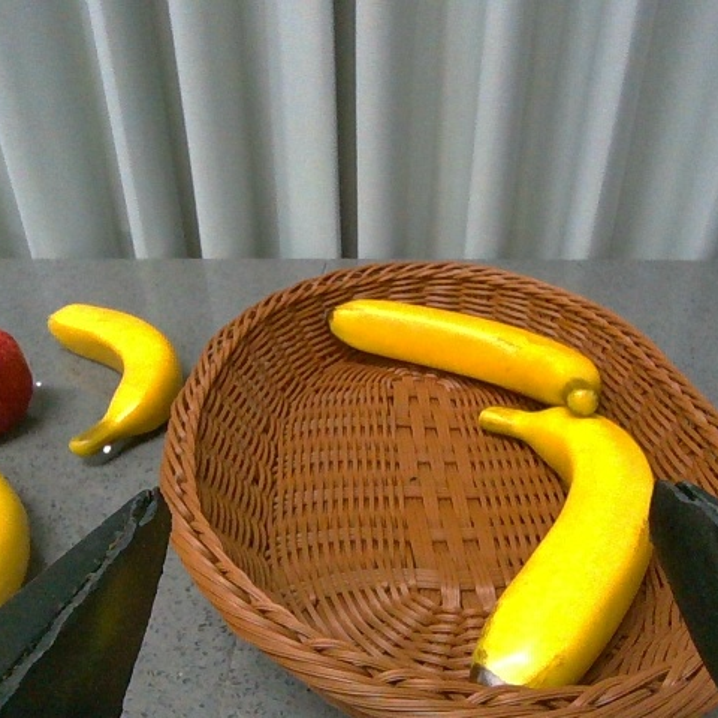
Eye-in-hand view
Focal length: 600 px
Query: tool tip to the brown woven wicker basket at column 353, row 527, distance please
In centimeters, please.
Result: about 19.9 cm
